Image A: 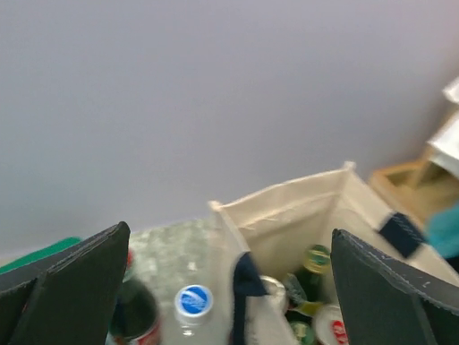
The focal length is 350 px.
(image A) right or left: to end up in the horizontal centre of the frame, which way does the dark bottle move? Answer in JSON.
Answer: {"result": "left"}
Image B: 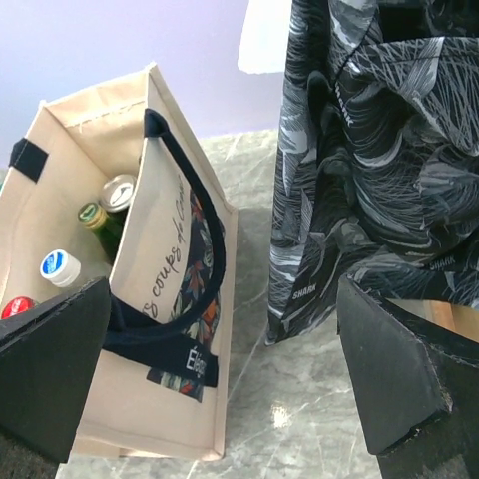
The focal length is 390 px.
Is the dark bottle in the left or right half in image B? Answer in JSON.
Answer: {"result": "left"}
